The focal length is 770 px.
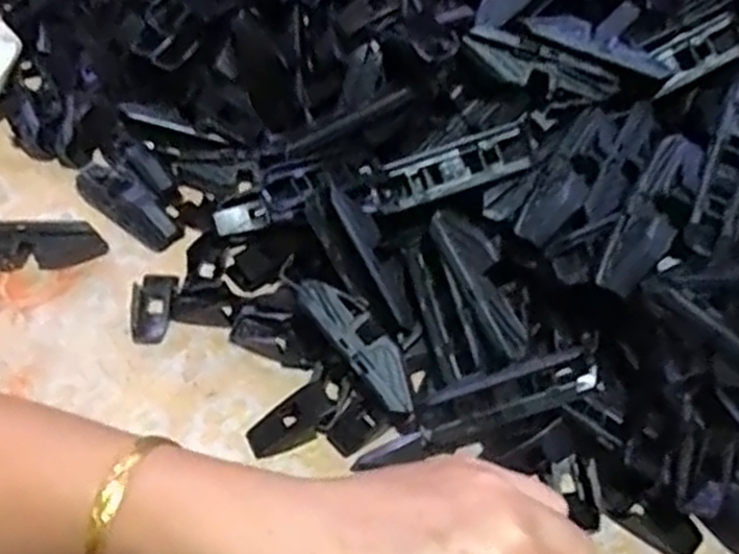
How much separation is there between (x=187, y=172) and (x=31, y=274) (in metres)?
0.098

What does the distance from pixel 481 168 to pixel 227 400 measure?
0.154 m

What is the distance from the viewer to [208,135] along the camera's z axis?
0.426m

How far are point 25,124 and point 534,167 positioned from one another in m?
0.290

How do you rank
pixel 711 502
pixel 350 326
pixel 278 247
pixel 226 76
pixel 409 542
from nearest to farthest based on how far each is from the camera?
pixel 409 542
pixel 711 502
pixel 350 326
pixel 278 247
pixel 226 76

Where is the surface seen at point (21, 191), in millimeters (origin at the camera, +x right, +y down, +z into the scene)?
(-196, -48, 435)

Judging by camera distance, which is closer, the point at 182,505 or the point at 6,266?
the point at 182,505

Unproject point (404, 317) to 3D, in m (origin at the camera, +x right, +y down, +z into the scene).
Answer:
(0.016, 0.018, 0.343)

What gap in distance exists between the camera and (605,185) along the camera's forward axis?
0.346 m

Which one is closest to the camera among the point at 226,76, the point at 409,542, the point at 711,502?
the point at 409,542

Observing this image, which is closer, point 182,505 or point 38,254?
point 182,505

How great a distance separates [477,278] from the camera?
0.339m

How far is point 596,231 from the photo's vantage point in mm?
334

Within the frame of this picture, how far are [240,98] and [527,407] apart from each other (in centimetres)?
23.1

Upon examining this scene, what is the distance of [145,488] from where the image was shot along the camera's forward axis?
0.249 metres

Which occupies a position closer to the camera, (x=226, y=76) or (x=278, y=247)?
(x=278, y=247)

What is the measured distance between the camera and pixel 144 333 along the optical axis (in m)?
0.371

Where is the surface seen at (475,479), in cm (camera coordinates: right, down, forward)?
(3.5, 6.6, 24.9)

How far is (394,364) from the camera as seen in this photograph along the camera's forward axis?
1.095ft

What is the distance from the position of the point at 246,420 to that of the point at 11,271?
15.7 cm

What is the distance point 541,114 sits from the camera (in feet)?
1.193

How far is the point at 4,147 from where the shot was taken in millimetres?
457

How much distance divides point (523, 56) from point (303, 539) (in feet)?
0.761
